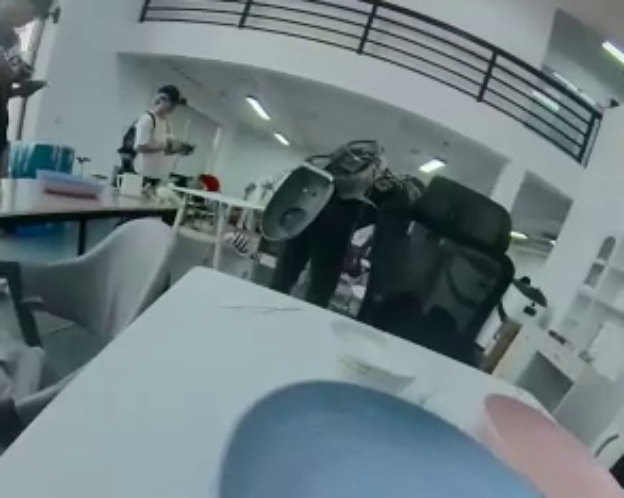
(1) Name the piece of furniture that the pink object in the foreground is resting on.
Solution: A white table
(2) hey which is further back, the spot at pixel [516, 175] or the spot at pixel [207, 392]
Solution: The spot at pixel [516, 175].
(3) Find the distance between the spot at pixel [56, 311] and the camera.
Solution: 551 mm.
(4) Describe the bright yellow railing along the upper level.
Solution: The railing is black, not yellow.
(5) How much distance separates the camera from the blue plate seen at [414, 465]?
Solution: 150 mm.
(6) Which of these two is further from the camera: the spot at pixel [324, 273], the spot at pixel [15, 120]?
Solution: The spot at pixel [15, 120].
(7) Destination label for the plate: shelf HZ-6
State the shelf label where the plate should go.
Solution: HZ-6
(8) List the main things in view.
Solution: There is a blue plate, a pink dish, a white table, a black high-backed chair, a light grey chair, a few people, shelves and an upper-level railing.
